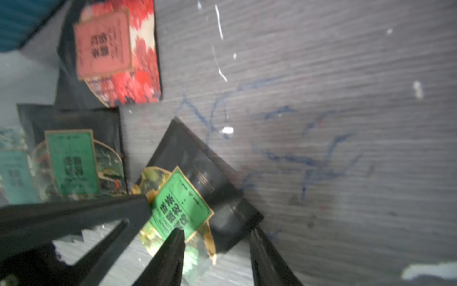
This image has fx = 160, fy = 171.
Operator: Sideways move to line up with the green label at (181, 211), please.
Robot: Left by 2.7 centimeters
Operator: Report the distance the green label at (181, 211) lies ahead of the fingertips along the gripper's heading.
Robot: 1.3 centimeters
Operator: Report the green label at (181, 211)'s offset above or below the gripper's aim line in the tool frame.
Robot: Up by 0.4 centimeters
